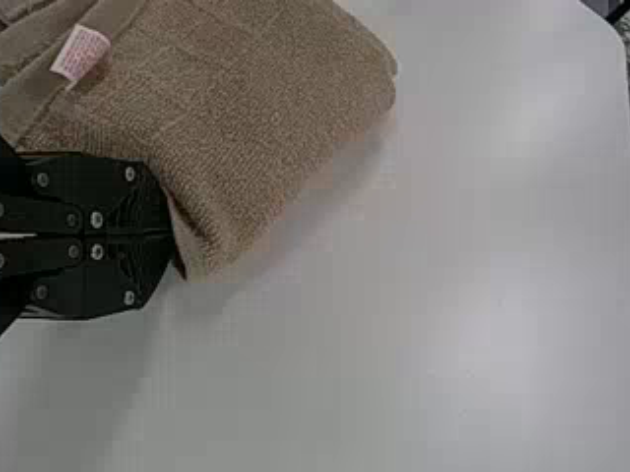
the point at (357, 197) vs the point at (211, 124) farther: point at (357, 197)
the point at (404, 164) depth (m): 0.28
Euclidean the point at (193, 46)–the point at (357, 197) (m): 0.12
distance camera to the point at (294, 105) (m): 0.22
